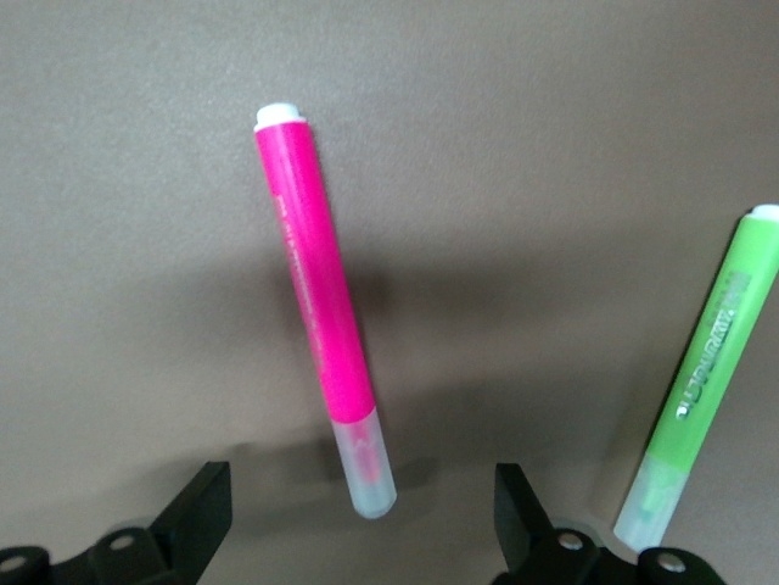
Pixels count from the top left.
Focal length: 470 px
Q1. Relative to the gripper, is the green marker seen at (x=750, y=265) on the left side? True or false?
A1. False

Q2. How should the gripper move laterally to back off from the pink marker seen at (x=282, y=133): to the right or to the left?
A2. right

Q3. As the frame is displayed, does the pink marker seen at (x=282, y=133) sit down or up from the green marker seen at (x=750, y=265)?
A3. up

